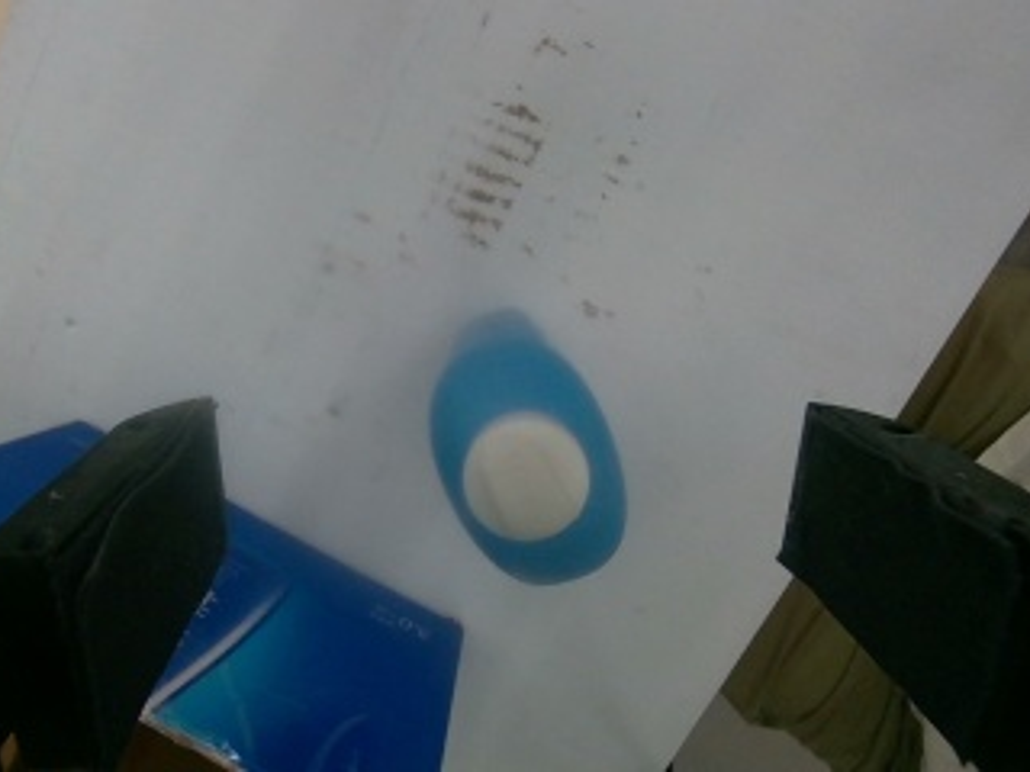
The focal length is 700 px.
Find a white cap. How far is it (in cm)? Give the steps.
Pixel: (526, 471)
Edge pixels: (480, 433), (569, 522)
Apparent size = sqrt((569 - 480)**2 + (522 - 433)**2) = 126 px
Physical size ~ 3.2 cm
Distance = focal length * physical size / apparent size = 700 * 3.2 / 126 = 17.8 cm
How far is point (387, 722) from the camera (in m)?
0.287
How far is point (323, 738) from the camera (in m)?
0.261
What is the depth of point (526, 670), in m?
0.391
